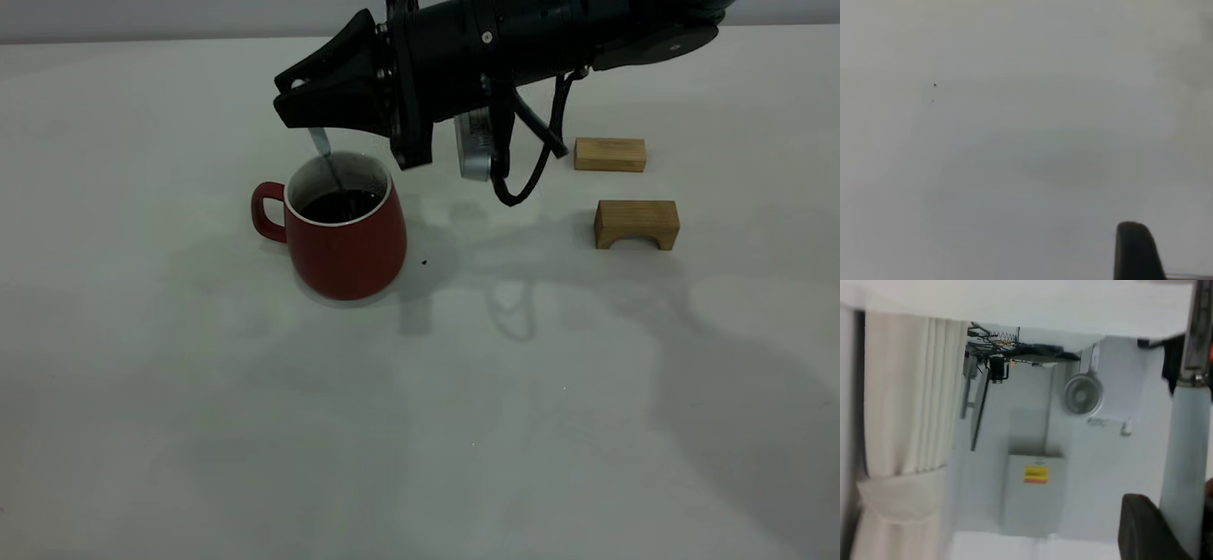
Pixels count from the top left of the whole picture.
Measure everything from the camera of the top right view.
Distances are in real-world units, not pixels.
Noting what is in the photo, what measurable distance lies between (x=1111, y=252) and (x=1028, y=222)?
9.0 cm

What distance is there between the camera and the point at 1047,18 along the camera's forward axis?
23.64 inches

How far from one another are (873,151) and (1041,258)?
0.220 m

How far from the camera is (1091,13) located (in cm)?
60.1

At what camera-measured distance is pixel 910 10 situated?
0.616 metres

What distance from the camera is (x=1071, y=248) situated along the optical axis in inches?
18.87

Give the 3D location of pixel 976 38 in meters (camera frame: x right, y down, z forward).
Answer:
(-0.062, -0.126, 0.594)

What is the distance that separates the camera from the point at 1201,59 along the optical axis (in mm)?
565

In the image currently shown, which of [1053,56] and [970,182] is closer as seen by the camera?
[970,182]

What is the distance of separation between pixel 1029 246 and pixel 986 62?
0.230m

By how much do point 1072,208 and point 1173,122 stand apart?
0.153m

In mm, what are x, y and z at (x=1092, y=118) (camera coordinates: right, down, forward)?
(75, -25, 539)

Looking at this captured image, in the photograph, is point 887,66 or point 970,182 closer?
point 970,182

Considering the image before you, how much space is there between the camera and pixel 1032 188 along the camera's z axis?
50.8cm

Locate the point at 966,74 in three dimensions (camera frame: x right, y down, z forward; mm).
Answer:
(-71, -78, 572)

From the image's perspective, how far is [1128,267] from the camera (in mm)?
98

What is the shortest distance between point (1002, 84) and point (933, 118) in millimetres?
88

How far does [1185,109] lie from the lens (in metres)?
0.538

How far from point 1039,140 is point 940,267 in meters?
0.170

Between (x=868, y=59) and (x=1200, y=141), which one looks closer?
(x=1200, y=141)

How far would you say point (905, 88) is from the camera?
56.8 centimetres
